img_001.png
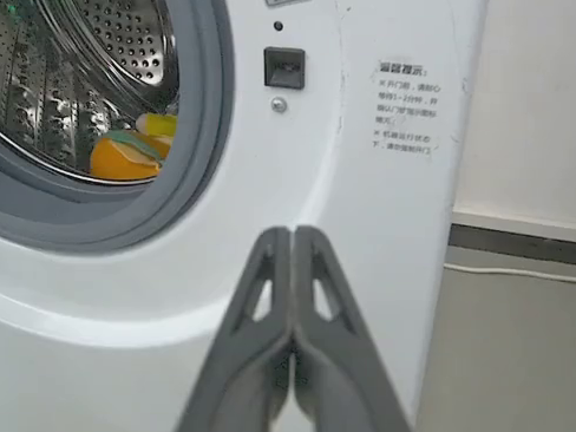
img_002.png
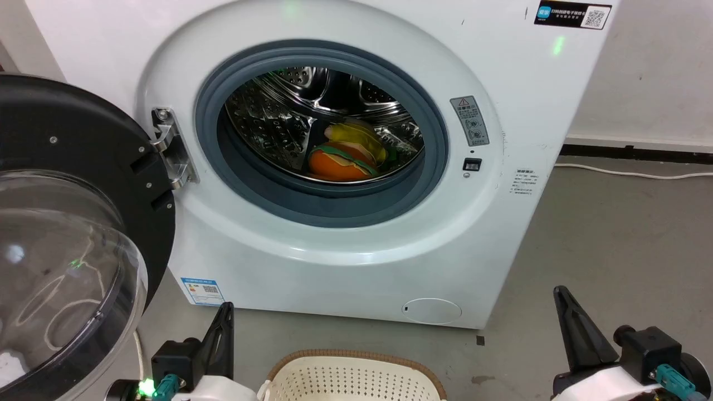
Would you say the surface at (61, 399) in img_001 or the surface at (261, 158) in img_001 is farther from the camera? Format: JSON {"value": "surface at (61, 399) in img_001"}
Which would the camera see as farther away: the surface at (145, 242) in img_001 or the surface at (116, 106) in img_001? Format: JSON {"value": "surface at (116, 106) in img_001"}
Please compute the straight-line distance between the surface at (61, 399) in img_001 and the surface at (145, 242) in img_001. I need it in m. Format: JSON {"value_m": 0.221}
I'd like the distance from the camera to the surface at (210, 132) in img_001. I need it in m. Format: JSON {"value_m": 0.347}
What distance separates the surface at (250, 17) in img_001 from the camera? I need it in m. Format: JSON {"value_m": 0.303}
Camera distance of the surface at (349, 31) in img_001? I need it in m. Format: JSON {"value_m": 0.271}
